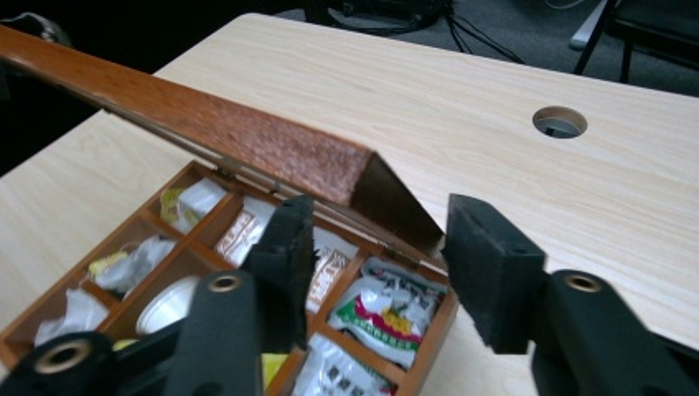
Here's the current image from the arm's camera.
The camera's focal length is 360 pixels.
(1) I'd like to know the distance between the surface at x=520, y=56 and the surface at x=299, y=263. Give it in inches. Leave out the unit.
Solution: 63.2
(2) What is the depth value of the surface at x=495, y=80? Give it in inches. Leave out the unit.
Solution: 16.1
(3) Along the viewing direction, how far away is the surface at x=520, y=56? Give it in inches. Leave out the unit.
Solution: 55.4
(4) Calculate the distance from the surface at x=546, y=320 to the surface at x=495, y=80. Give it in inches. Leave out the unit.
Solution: 15.7
